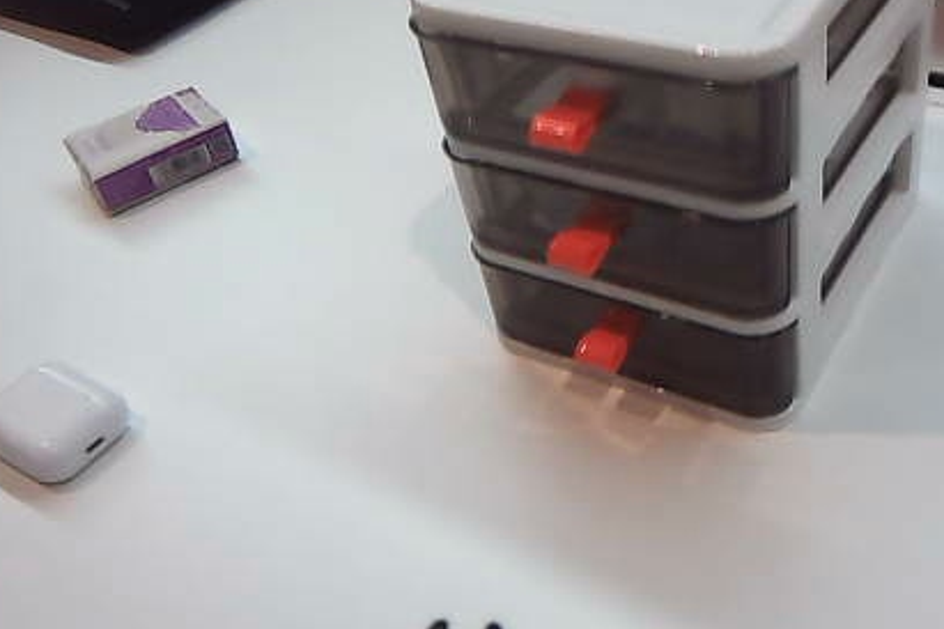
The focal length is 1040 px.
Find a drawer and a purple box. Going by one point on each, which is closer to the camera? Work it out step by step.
Drawer: at (733, 373), depth ≈ 37.1 cm
Purple box: at (173, 138), depth ≈ 55.5 cm
Comparison: 37.1 < 55.5
Answer: drawer
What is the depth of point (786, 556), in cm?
34.1
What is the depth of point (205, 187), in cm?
56.6
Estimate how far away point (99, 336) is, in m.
0.480
